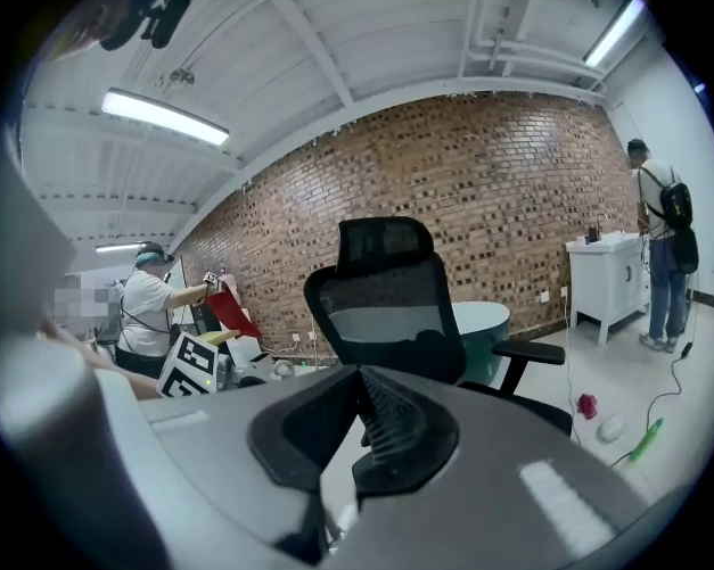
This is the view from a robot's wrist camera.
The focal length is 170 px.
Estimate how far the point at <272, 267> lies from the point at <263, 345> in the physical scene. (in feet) 3.6ft or so.
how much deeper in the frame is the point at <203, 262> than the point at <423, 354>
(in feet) The gap is 5.9ft.
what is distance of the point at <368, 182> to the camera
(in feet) 4.5ft.
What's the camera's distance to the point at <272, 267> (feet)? It's about 6.0ft away.
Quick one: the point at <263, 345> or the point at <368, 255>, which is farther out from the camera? The point at <263, 345> lies farther out.
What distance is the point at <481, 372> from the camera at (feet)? Somewhere near 2.8ft.
